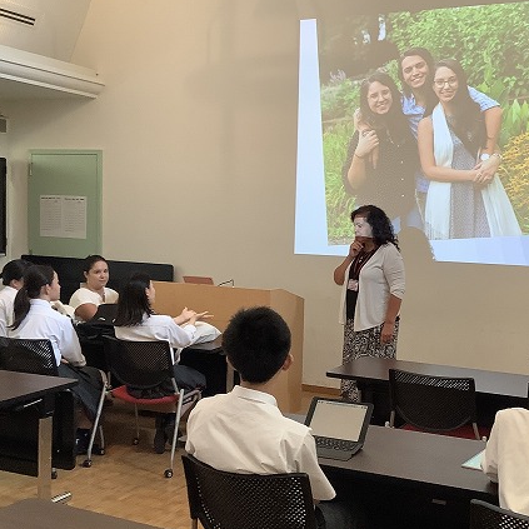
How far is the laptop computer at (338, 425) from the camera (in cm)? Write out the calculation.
Opposite edges: (304, 423), (369, 423)
Actual size ≈ 21.6 cm
Apparent size = 369 − 304 = 65 px
Focal length ≈ 780 px
Distance from the camera = focal length × actual size ÷ apparent size = 780 × 21.6 ÷ 65 = 259.2 cm
